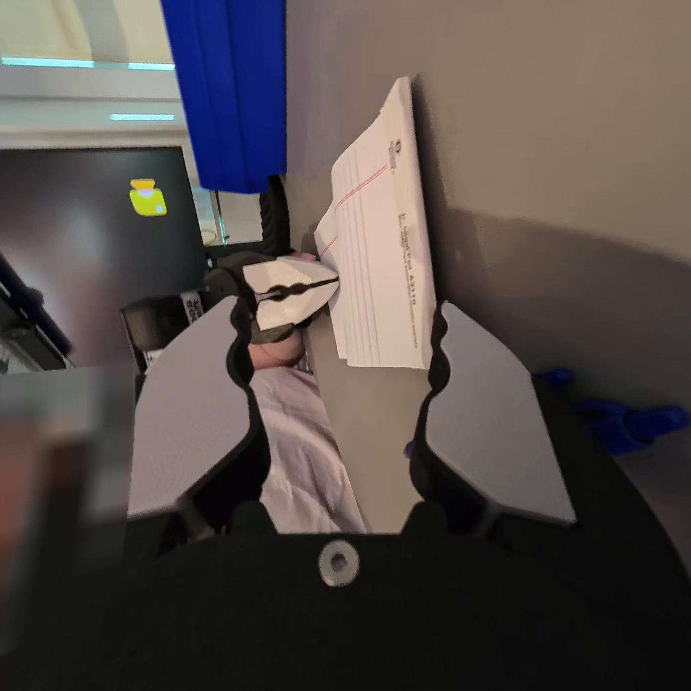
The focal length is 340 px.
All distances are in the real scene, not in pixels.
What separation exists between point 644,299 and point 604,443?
0.130 ft

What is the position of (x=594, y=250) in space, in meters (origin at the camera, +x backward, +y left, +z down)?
(-0.091, -0.067, -0.026)

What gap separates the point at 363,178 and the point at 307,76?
6.01 inches

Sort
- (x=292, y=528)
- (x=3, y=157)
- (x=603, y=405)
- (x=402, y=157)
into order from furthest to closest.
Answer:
(x=3, y=157) > (x=292, y=528) > (x=402, y=157) > (x=603, y=405)

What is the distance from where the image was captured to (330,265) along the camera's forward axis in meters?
0.29

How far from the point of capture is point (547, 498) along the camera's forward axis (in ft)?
0.21

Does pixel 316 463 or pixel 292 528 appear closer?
pixel 292 528

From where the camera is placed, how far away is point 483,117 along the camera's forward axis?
11.5 cm

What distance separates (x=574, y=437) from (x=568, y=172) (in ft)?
0.23

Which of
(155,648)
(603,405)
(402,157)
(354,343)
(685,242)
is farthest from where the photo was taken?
(354,343)

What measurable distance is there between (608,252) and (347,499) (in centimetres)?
47.2

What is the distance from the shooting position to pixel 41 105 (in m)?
2.01

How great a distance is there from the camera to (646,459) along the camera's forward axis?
9.2cm

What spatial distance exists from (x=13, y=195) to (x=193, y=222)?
2.265 feet

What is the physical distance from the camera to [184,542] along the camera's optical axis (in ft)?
0.21

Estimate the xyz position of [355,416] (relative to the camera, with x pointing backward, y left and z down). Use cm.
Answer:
(-34.2, -0.9, 6.9)

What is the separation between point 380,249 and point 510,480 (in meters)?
0.15

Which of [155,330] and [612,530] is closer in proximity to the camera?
[612,530]

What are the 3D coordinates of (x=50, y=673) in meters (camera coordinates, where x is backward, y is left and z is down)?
(-0.040, 0.034, 0.037)

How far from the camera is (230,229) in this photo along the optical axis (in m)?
3.20

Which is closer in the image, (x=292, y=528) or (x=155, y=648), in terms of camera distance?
(x=155, y=648)

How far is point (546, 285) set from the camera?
107 millimetres

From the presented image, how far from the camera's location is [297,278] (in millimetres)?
285
